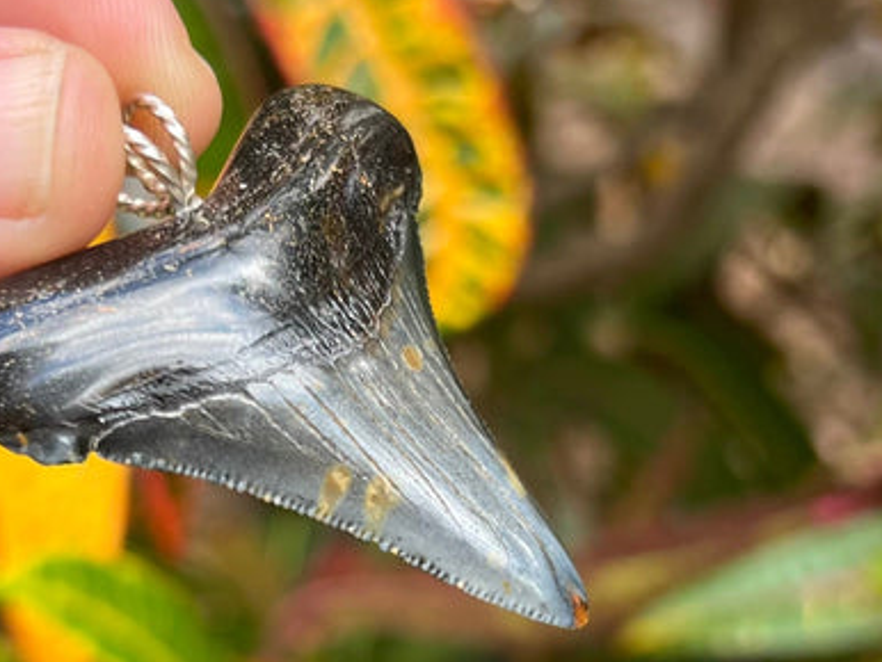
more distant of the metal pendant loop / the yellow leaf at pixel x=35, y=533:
the yellow leaf
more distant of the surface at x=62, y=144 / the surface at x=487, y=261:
the surface at x=487, y=261
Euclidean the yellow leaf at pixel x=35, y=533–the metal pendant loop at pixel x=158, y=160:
3.1 inches
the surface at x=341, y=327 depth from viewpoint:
6.9 inches
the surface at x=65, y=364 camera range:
6.8 inches
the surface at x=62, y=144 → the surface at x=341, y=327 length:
1.1 inches
